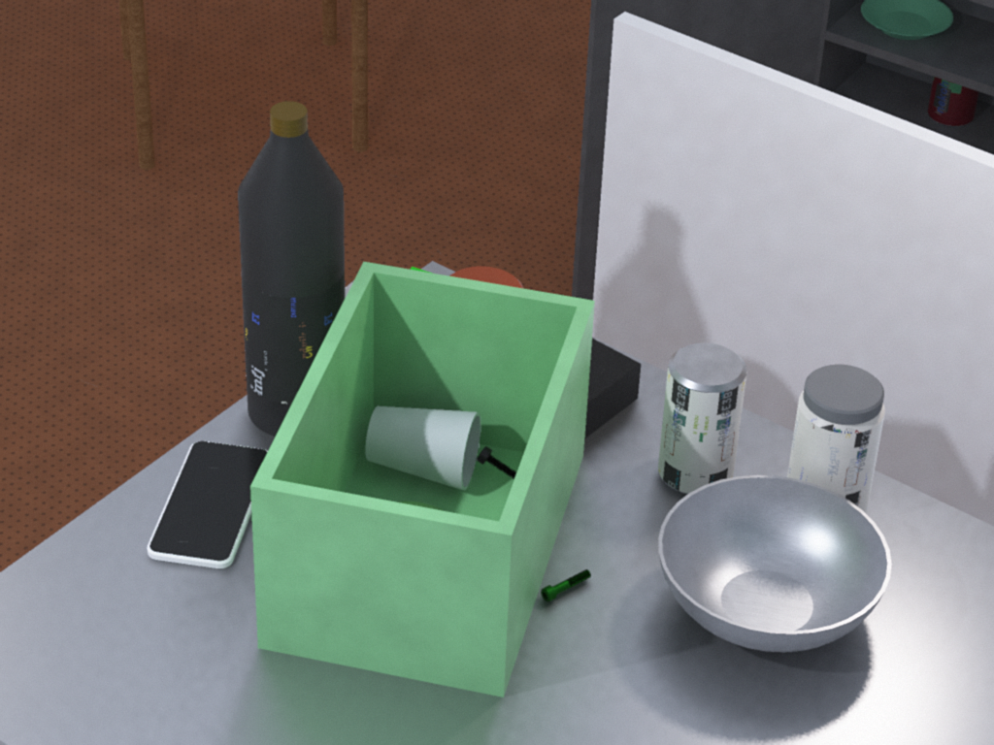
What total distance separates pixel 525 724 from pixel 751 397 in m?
0.827

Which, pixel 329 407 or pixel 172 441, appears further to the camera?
pixel 172 441

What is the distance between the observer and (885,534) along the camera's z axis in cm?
191.4

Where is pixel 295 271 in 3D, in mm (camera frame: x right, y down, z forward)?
(-167, -84, 1874)

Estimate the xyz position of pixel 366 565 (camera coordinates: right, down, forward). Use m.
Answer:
(-0.098, 0.145, 1.700)

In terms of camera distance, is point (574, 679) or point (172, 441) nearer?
point (574, 679)

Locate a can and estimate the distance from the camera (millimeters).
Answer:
(701,416), 1885 millimeters

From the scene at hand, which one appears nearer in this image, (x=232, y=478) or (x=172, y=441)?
(x=232, y=478)

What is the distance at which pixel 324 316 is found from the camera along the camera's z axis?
191.6cm

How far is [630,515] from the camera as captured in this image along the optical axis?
6.306ft

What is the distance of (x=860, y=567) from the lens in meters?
1.838

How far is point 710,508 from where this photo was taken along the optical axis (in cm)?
187.1

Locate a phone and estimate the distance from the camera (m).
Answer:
[208, 505], 1.902 m

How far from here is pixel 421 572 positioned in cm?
169.1

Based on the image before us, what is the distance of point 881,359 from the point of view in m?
2.335

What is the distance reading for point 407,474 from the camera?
194.9 cm

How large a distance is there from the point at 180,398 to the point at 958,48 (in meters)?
1.325

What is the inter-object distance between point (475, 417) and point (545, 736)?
31.3 cm

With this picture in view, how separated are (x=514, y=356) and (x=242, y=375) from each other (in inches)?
65.21
